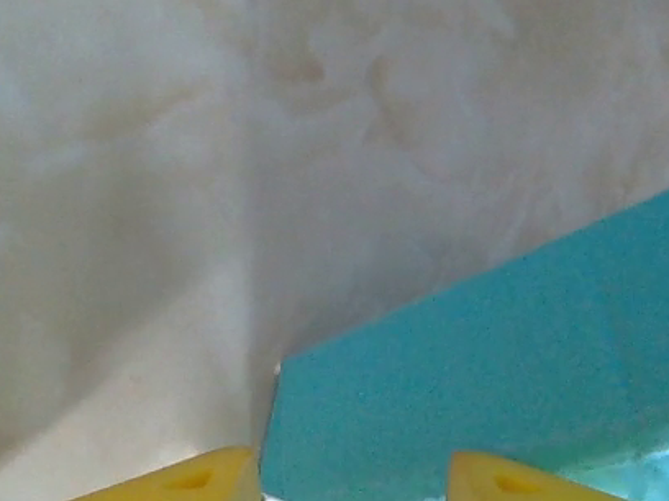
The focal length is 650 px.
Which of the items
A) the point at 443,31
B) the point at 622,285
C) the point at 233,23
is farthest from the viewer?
the point at 443,31

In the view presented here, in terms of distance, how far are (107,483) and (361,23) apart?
10.3cm

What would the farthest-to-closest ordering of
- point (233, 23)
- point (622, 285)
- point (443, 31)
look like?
point (443, 31)
point (233, 23)
point (622, 285)

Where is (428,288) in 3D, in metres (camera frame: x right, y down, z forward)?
(0.023, 0.009, 0.159)

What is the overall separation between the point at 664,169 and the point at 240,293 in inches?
7.50

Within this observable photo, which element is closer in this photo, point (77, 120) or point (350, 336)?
point (77, 120)

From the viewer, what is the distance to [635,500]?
83 millimetres

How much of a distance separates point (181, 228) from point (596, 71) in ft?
0.496

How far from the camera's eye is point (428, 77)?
0.153 m

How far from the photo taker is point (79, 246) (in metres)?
0.103

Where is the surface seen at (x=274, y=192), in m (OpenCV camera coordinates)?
(-0.012, -0.011, 0.127)

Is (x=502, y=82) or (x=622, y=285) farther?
(x=502, y=82)

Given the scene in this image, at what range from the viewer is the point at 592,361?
0.090 metres

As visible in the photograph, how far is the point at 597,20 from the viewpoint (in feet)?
0.660

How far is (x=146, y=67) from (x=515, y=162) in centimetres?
10.8

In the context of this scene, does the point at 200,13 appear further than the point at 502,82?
No

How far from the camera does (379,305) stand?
0.488 ft

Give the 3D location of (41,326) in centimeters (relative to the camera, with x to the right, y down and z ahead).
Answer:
(-4.5, 1.2, 10.1)

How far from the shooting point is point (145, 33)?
0.352 feet

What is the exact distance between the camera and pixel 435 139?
0.512ft

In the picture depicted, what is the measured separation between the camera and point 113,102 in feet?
0.345

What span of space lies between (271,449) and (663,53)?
207mm

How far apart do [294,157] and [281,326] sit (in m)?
0.034
